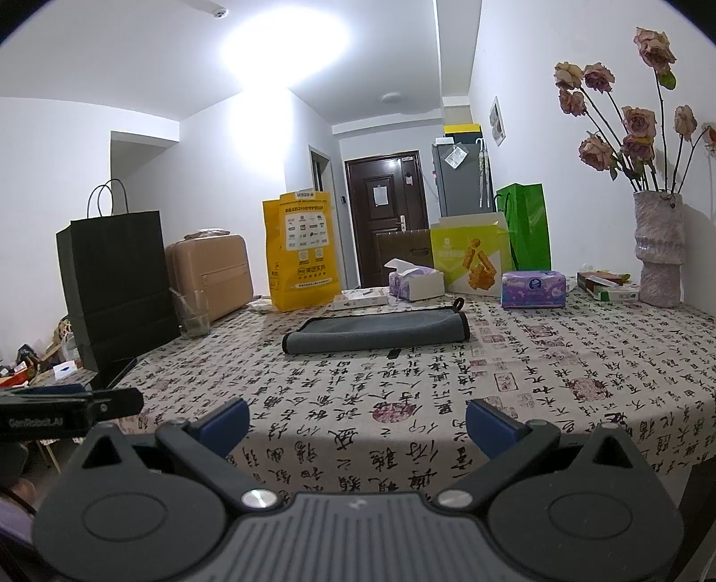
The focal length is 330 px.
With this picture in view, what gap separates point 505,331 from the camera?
1.616ft

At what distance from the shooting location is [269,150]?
287.4 cm

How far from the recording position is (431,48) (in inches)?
90.26

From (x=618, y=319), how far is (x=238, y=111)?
367.3cm

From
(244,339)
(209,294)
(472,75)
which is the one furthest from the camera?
(472,75)

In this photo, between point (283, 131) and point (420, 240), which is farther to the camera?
point (283, 131)

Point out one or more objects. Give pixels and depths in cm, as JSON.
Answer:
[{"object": "tissue pack", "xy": [533, 290], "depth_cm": 57.5}]

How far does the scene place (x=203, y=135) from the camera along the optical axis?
2951mm

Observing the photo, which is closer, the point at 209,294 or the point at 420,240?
the point at 209,294

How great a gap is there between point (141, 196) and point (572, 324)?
4.46 metres

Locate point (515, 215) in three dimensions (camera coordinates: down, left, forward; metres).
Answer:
(-0.255, -0.370, 0.701)

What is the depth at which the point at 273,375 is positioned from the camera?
0.45m

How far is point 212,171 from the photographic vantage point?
3028mm

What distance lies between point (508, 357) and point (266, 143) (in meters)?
3.26

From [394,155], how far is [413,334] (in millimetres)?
4861

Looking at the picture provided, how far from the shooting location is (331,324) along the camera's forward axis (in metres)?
0.61

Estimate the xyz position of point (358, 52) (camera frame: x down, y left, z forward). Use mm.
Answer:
(-2535, 16, 2359)

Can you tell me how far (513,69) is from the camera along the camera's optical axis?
1.35 m
